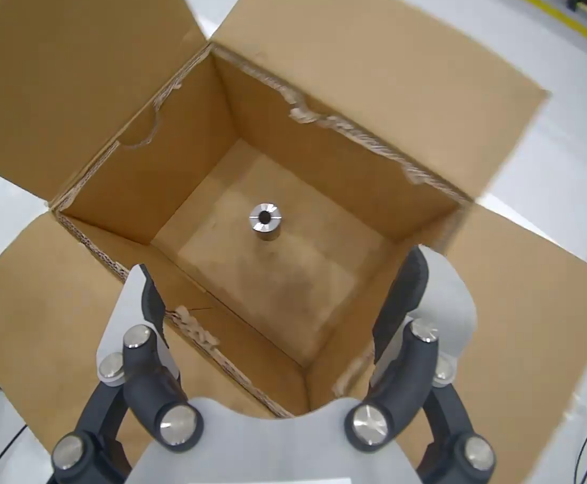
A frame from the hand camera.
1. Determine whether the box at (325, 64) is positioned at a distance of less than 12 in from the camera.
Yes.
2. I'd like to know the distance between the point at (416, 284) and the box at (325, 64). Use inches.
Roughly 9.6 in.
3. Depth ordering question: the point at (490, 156) in front of the point at (60, 50) relative to the camera?
No.
4. Does the point at (448, 228) appear closer to the camera than the point at (153, 382) in this picture?
No.
5. How far from the camera would you say the point at (552, 292) is? Use inches.
Roughly 7.5 in.
6. So how far away from us is the point at (447, 355) in this picture? Use inches.
Roughly 3.2 in.
7. What's the camera's distance to the point at (416, 284)? Use inches.
Roughly 3.5 in.
